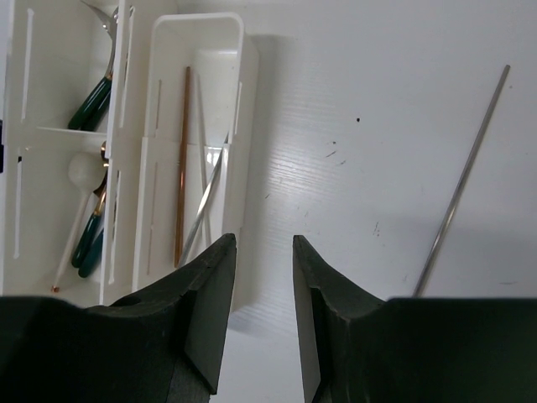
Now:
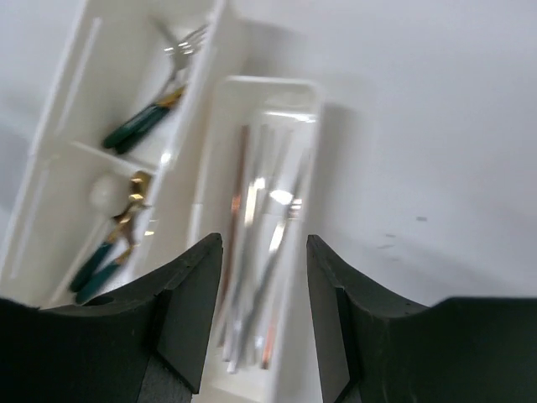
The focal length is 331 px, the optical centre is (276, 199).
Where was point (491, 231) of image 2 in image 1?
[420, 110]
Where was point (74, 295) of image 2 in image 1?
[77, 270]
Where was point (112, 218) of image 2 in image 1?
[94, 191]
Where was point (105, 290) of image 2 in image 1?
[103, 256]
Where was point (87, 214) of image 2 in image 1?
[72, 193]
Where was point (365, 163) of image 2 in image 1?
[297, 80]
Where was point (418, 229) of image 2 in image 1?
[356, 127]
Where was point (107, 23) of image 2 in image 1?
[40, 10]
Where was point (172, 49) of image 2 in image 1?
[106, 25]
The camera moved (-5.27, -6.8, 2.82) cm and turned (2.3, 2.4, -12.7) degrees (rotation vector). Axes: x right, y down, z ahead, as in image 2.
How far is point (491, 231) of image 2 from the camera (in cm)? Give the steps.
Same point in image 1: (420, 110)
Lens distortion: small
Corrected for the turn = (420, 110) rotated by (-2.3, -2.4, 12.7) degrees = (417, 157)
Parallax in x = 417 - 491 = -74 px
Pixels from centre = 417 - 276 = 141 px
Depth = (focal length * move right - pixels from centre * move ahead) / parallax = (331 * (-5.27) - 141 * 2.82) / (-74) = (-1744.37 - 397.62) / (-74) = -2141.99 / (-74) = 28.9 cm
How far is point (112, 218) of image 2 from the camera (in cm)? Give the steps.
Same point in image 1: (94, 191)
Lens distortion: small
Corrected for the turn = (94, 191) rotated by (-2.3, -2.4, 12.7) degrees = (81, 162)
Parallax in y = 162 - 218 = -56 px
Pixels from centre = 162 - 199 = -37 px
Depth = (focal length * move down - pixels from centre * move ahead) / parallax = (331 * (-6.8) - (-37) * 2.82) / (-56) = (-2250.8 - (-104.34)) / (-56) = -2146.46 / (-56) = 38.3 cm
